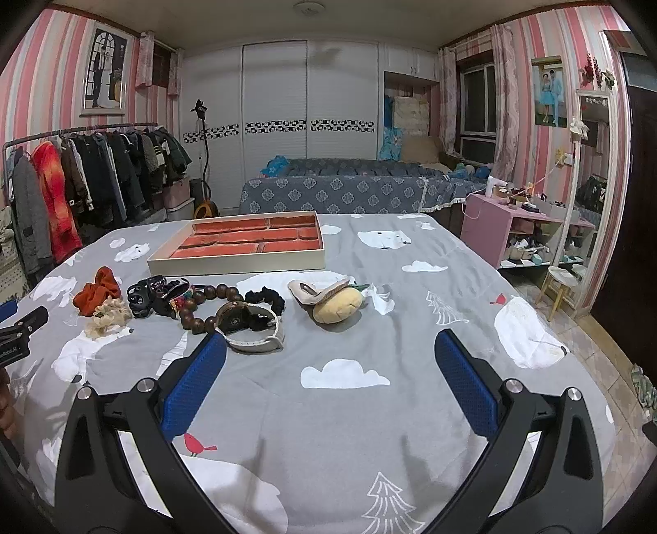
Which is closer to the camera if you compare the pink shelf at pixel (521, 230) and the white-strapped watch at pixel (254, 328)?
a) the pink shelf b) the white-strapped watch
b) the white-strapped watch
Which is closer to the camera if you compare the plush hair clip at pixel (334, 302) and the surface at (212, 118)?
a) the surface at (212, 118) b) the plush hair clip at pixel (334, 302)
b) the plush hair clip at pixel (334, 302)
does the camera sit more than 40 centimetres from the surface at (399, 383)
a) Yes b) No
b) No
